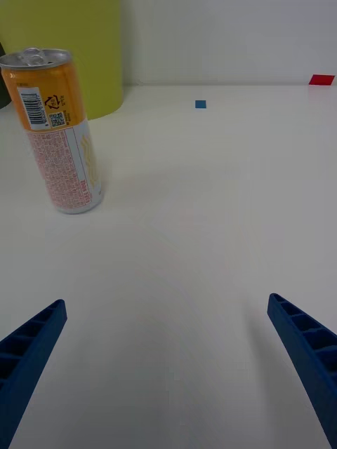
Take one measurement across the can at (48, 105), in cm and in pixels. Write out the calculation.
Actual size ≈ 14.1 cm
Endpoints: (31, 47), (81, 213)
Apparent size = √((81 - 31)² + (213 - 47)²) = 173 px
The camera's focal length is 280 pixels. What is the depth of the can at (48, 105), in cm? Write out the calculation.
Depth = focal length · actual size / apparent size = 280 · 14.1 / 173 = 22.8 cm
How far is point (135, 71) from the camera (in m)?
0.549
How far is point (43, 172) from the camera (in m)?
0.238
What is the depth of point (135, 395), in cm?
15.9
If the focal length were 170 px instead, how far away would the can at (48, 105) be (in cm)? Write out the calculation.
Depth = focal length · actual size / apparent size = 170 · 14.1 / 173 = 13.9 cm
